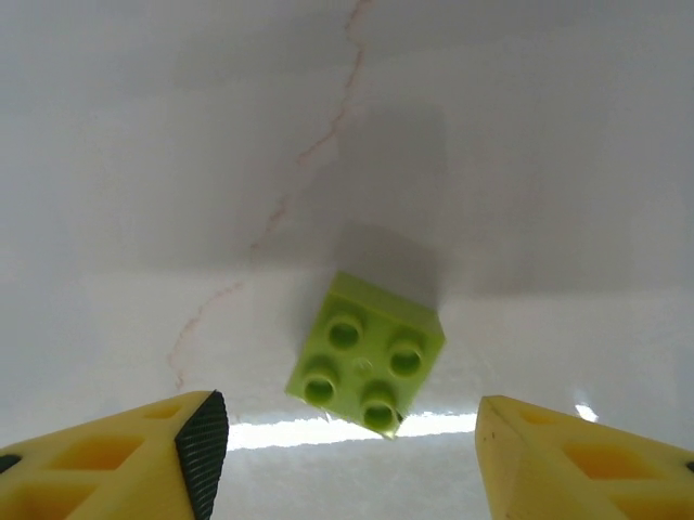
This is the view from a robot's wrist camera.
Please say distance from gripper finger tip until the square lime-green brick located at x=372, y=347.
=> 1.7 centimetres
